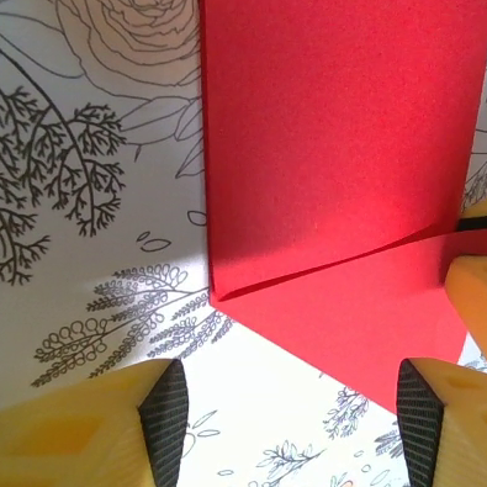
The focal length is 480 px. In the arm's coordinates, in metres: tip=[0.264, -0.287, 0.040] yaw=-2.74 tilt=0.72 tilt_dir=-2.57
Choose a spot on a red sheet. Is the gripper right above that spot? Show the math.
Red sheet: pixel (348, 17)
Spot straight below the gripper: (219, 324)
Gap right in the image ≈ 0.036 m
Gap up in the image ≈ 0.067 m
Image right, in the arm's axes = (cos(yaw), sin(yaw)) = (cos(-2.74), sin(-2.74)) = (-0.920, -0.391)
Image up, in the arm's axes = (-sin(yaw), cos(yaw)) = (0.391, -0.920)
Move = gap right · image right + gap up · image up = 0.036 · (-0.920, -0.391) + 0.067 · (0.391, -0.920) = (-0.007, -0.076) m
Target = tip + move = (0.264, -0.287) + (-0.007, -0.076) = (0.257, -0.363) m
Length of the move = √((-0.007)² + (-0.076)²) = 0.076 m
Lined up (within 0.02 m)? 0.076 ≥ 0.02, so no
